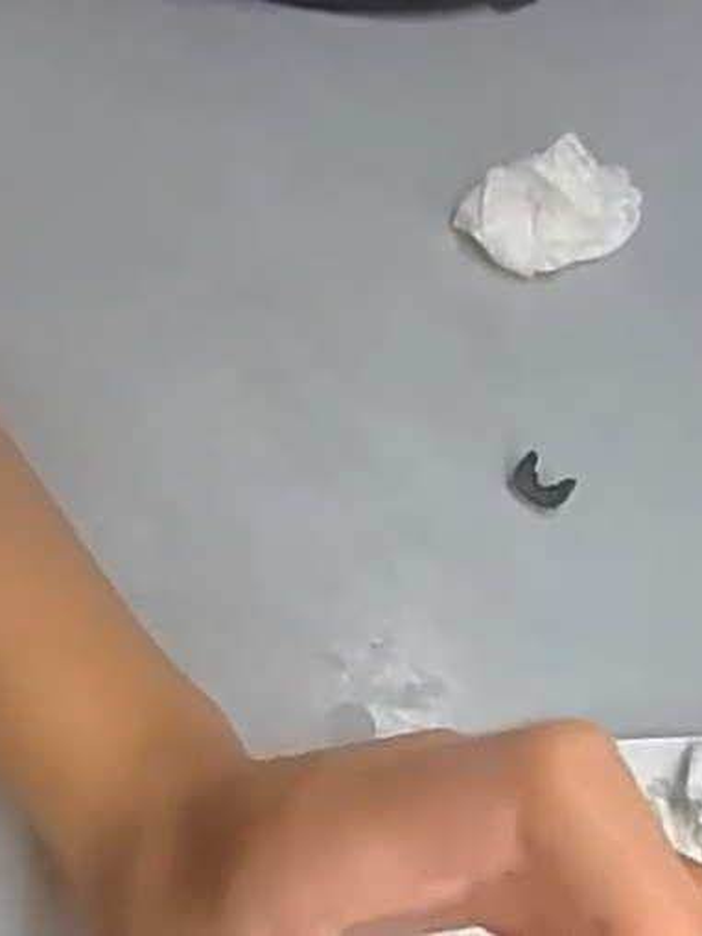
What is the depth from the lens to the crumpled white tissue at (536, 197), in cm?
37.4
